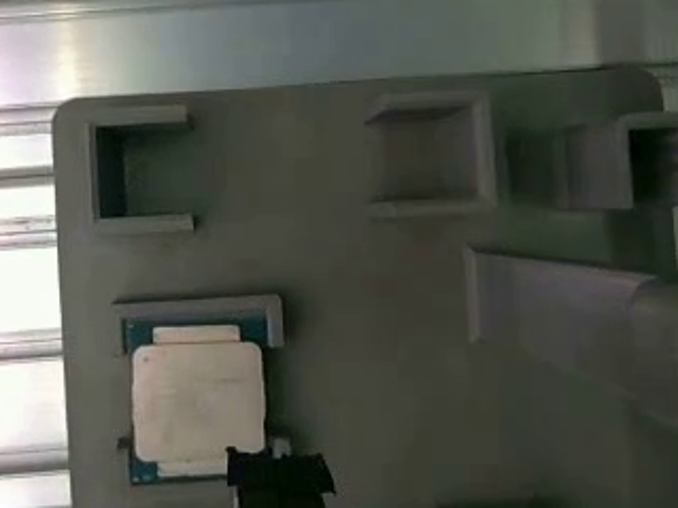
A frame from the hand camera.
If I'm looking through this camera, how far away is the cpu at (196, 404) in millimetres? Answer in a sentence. The cpu at (196, 404) appears at a camera distance of 277 mm.
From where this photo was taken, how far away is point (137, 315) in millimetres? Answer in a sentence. Along the camera's viewing axis, point (137, 315) is 275 mm out.
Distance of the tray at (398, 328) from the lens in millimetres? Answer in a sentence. From the lens, the tray at (398, 328) is about 302 mm away.
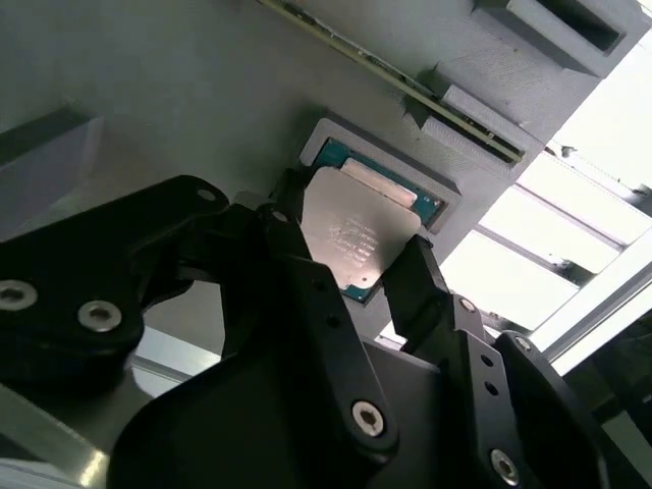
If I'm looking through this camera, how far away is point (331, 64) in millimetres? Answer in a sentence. Point (331, 64) appears at a camera distance of 131 mm.
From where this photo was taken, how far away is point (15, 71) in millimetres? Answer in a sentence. Along the camera's viewing axis, point (15, 71) is 136 mm out.
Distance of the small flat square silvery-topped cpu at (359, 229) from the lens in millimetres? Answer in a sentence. From the lens, the small flat square silvery-topped cpu at (359, 229) is about 144 mm away.
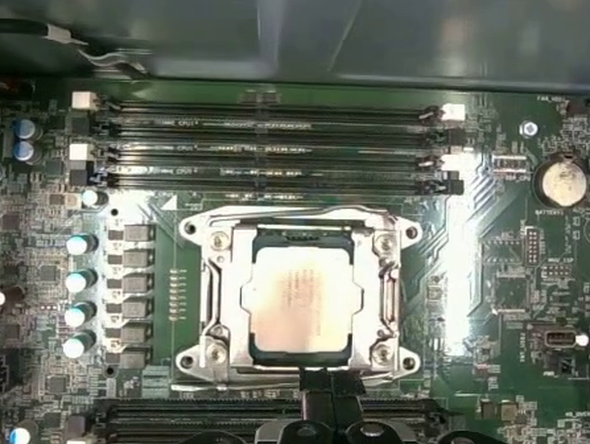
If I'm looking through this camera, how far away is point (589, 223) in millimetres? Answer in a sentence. Point (589, 223) appears at a camera distance of 235 mm.
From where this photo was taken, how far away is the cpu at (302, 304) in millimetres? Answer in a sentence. Along the camera's viewing axis, the cpu at (302, 304) is 221 mm out.
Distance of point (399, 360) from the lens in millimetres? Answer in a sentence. From the lens, point (399, 360) is about 230 mm away.
